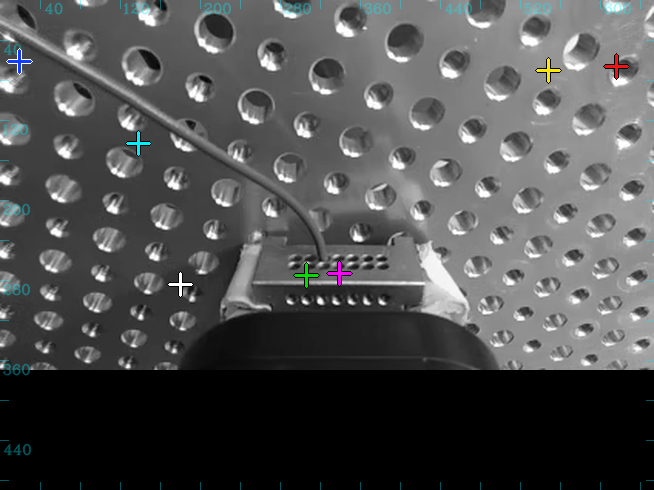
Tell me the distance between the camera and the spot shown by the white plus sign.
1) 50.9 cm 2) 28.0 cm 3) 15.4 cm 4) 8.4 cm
3
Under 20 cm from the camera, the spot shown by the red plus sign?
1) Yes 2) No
1
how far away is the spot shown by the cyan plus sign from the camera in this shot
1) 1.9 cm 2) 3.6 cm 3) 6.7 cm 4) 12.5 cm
4
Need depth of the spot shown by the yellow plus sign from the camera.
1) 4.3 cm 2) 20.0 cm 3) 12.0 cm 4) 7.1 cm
3
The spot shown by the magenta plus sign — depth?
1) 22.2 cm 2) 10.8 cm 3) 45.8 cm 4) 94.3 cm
2
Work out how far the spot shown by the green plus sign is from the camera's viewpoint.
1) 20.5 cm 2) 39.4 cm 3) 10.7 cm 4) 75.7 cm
3
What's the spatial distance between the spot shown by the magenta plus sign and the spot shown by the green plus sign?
0.8 cm
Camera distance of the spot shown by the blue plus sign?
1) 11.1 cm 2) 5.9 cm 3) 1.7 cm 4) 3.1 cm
1
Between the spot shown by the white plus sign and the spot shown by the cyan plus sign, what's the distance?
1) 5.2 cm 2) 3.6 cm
1
